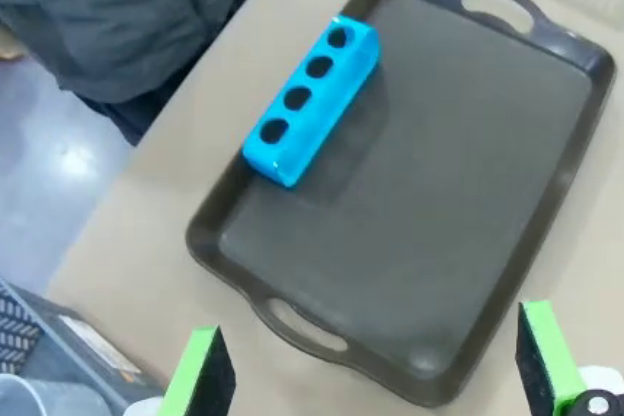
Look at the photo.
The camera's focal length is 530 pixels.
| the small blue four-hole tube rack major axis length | 17.5 centimeters |
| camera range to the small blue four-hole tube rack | 47.2 centimeters |
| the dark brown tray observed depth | 47.3 centimeters |
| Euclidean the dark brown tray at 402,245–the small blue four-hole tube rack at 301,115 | 14.8 centimeters |
